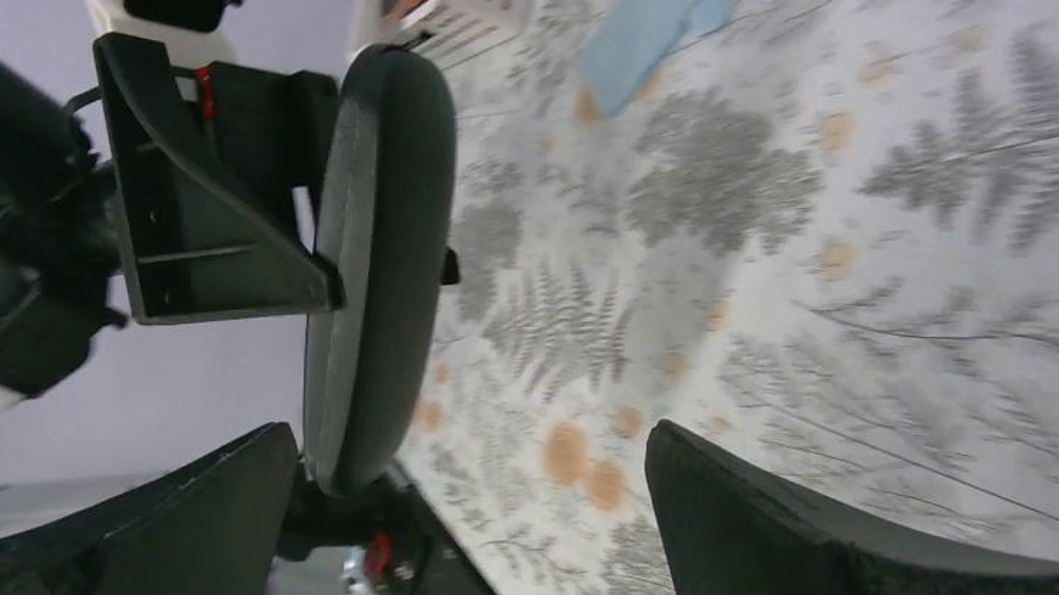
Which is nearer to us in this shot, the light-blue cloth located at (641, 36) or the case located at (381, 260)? The case
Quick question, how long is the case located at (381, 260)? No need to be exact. 6 inches
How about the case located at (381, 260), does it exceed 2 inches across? No
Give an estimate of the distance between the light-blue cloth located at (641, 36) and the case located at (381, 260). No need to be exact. 11 inches
